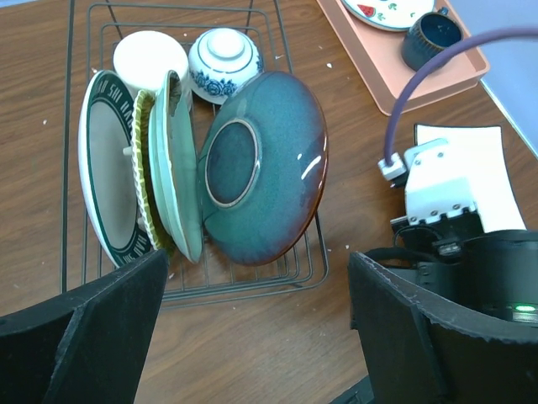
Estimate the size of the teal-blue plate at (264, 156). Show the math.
Physical size ≈ 20.1 cm
Edges: (262, 73), (262, 263)
Size in pixels = 263 - 73 = 190 px
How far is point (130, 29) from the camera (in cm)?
51.1
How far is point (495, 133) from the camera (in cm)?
52.8
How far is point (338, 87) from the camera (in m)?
0.550
